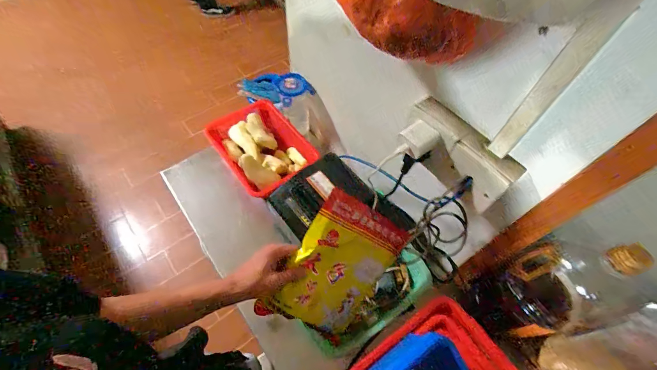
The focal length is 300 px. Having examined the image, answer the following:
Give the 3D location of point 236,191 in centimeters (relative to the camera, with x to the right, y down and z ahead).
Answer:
(-22.2, 1.5, 72.9)

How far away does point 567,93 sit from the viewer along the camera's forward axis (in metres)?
0.309

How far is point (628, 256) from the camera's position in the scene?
347 mm

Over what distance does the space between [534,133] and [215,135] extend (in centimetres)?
69.8

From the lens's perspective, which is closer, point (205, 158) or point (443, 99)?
point (443, 99)

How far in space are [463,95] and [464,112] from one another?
2.8 centimetres

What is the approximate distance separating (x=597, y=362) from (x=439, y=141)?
44.6 centimetres

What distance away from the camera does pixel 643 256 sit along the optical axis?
34.1cm

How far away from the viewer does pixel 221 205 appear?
2.415ft

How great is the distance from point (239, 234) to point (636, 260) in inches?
26.55

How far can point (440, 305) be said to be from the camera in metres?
0.543

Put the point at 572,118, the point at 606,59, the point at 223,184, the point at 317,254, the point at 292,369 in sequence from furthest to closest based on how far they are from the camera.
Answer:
the point at 223,184
the point at 292,369
the point at 317,254
the point at 572,118
the point at 606,59

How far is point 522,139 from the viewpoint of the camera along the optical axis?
0.370 m

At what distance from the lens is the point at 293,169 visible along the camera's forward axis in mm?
748

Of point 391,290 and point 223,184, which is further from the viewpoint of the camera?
point 223,184

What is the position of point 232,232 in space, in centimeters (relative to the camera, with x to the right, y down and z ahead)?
(-23.0, 11.4, 72.1)

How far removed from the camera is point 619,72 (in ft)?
0.891

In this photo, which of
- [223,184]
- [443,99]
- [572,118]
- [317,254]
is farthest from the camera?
[223,184]

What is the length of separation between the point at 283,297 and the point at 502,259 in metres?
0.364

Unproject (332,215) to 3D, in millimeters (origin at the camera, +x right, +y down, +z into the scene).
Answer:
(7, 48, 480)

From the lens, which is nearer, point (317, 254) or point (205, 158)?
point (317, 254)

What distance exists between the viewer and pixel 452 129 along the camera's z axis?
0.426 m

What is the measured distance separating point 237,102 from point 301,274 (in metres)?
0.510
